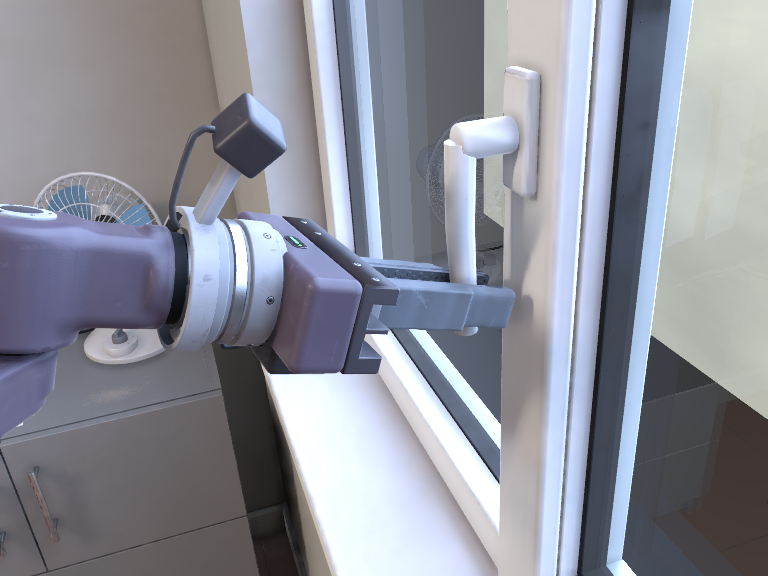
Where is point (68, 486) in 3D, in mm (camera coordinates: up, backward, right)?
(-378, -1329, -600)

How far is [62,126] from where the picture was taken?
4.767 feet

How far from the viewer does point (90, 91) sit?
1.443 meters

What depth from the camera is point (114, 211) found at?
1433mm

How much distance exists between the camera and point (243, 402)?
187.3 centimetres

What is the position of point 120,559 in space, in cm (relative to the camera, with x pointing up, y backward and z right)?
(-55.9, -143.8, -54.2)

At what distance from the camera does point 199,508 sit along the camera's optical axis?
57.02 inches

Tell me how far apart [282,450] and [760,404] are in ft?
5.996

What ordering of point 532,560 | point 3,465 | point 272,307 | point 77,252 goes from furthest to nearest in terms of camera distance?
1. point 3,465
2. point 532,560
3. point 272,307
4. point 77,252

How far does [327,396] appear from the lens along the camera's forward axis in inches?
36.52

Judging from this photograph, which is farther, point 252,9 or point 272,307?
point 252,9

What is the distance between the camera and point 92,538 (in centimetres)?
139.4

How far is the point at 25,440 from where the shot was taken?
1262 millimetres

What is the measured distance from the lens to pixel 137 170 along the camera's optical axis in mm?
1538

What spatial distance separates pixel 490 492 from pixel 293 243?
424mm

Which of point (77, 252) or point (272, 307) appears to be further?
point (272, 307)

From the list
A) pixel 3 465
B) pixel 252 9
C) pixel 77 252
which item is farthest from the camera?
pixel 3 465

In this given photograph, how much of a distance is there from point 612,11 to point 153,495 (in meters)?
1.320

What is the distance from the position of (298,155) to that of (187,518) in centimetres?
83.7

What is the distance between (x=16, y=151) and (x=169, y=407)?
63.0cm

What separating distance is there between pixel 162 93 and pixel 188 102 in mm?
56

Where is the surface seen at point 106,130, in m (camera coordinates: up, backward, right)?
(0.335, -1.483, -0.589)

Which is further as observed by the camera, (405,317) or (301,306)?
(405,317)
